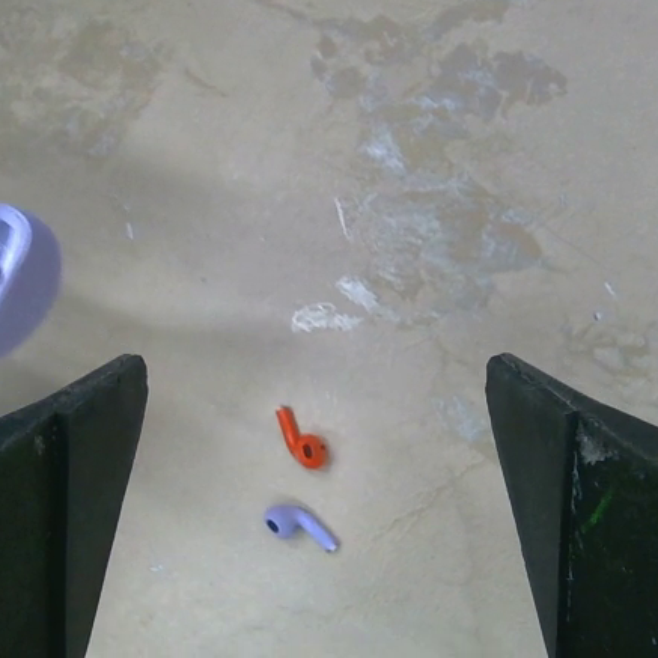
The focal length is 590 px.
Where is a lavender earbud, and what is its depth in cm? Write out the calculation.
Pixel: (282, 518)
Endpoints: (266, 515), (332, 534)
Apparent size = sqrt((332 - 266)^2 + (534 - 515)^2) = 69 px
Actual size: about 3.0 cm
Distance from the camera = focal length * actual size / apparent size = 590 * 3.0 / 69 = 25.7 cm
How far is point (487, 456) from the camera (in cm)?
24.5
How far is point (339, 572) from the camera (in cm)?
24.9
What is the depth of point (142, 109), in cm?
33.0
